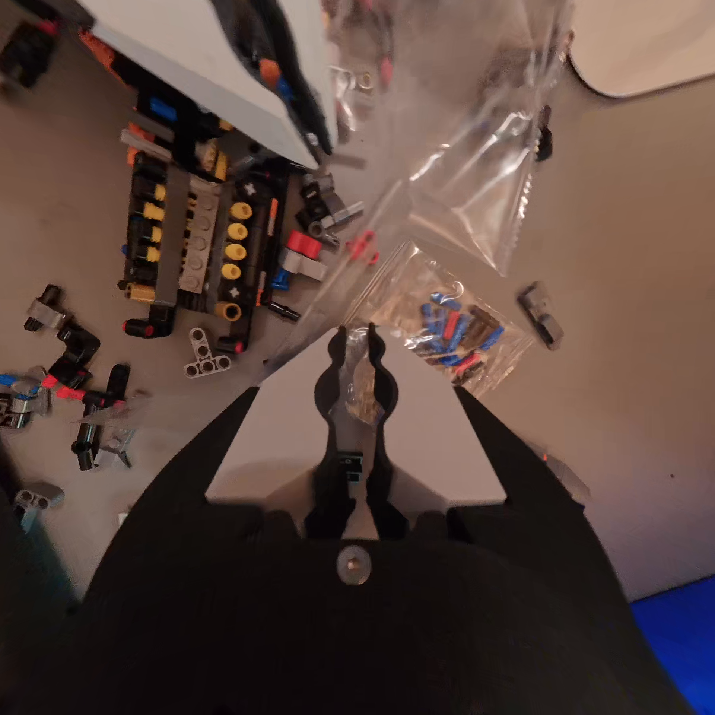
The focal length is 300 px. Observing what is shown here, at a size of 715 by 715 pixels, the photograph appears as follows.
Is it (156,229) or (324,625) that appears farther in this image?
(156,229)

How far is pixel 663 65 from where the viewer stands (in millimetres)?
153

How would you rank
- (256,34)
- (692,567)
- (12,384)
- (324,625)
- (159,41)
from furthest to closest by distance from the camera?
(692,567)
(12,384)
(256,34)
(159,41)
(324,625)

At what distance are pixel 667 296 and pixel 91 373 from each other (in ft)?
1.028

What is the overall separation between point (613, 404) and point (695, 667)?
13.2cm

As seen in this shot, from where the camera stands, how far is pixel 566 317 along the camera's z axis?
0.550 feet

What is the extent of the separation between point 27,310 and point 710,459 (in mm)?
387

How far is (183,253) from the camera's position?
0.421ft

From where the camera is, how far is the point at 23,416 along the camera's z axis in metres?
0.145

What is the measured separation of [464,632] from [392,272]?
14.2 centimetres

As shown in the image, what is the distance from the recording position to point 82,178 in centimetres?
14.1

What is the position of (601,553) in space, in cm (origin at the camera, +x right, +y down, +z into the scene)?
(4.5, 3.6, 5.5)

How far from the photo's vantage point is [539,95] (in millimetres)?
142

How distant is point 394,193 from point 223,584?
0.165 metres

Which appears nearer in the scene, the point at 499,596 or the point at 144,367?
the point at 499,596

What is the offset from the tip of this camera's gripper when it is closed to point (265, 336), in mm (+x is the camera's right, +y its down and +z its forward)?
(-48, 4, 3)

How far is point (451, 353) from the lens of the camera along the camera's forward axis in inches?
6.46

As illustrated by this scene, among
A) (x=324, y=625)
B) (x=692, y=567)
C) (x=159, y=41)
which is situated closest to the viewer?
(x=324, y=625)

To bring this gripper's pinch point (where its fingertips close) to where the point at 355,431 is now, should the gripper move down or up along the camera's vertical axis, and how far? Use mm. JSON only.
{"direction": "down", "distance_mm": 56}

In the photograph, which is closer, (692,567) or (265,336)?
(265,336)

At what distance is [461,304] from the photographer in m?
0.162

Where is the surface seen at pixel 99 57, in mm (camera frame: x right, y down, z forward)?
(-107, -125, 125)

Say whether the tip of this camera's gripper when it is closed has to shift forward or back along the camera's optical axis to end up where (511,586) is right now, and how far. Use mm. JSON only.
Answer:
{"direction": "back", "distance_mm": 105}

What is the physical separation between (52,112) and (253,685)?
221mm

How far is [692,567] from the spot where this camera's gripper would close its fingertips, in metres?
0.263

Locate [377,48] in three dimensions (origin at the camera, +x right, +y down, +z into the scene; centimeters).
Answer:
(0.9, -14.3, 13.9)

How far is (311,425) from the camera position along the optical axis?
0.080 metres
